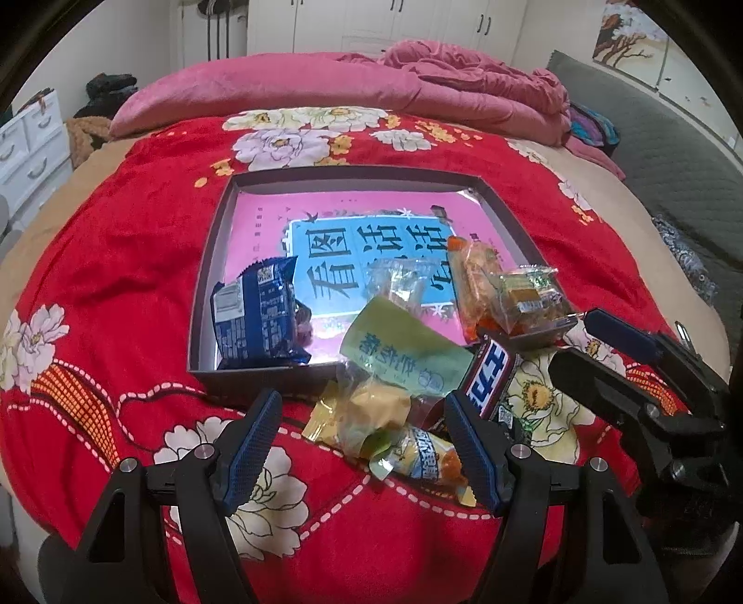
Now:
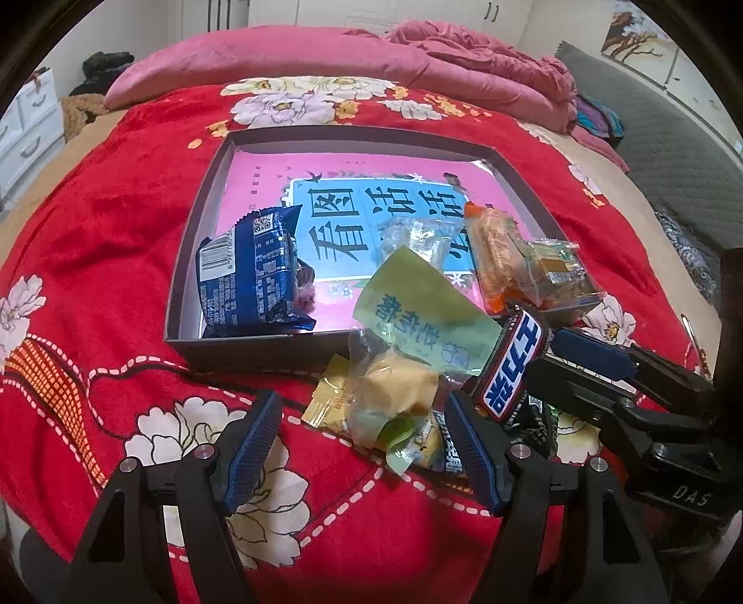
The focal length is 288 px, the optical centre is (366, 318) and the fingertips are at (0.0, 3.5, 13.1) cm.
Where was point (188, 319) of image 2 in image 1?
[205, 353]
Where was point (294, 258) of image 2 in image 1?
[292, 303]
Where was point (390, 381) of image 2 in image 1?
[369, 403]
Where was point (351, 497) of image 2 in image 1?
[343, 499]
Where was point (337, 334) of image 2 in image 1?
[328, 366]
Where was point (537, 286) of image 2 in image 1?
[507, 316]
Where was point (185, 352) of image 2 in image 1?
[203, 380]
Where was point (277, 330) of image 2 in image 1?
[280, 363]
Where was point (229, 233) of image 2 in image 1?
[237, 282]
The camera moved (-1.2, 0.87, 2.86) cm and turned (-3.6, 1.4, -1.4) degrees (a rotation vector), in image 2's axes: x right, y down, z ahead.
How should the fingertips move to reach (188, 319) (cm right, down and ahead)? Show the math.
Same point in image 1: (205, 353)
Lens distortion: too large to triangulate
Depth: about 13.7 cm
Right of the camera: about -9.8 cm
Down from the camera: about 0.0 cm
From the fingertips = (right, down, depth) - fingertips = (-9.8, 0.0, 13.7) - (0.0, 3.5, 13.1) = (-9.8, -3.5, 0.6) cm
Would closing now pinch that exact spot? no
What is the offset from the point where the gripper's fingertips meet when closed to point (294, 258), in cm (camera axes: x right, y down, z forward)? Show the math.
Same point in image 1: (292, 303)
Lens distortion: too large to triangulate
Depth: about 13.6 cm
Right of the camera: about -3.5 cm
Down from the camera: about -3.0 cm
From the fingertips = (right, down, depth) - fingertips = (-3.5, -3.0, 13.6) - (0.0, 3.5, 13.1) = (-3.5, -6.5, 0.5) cm
Would closing now pinch that exact spot? no
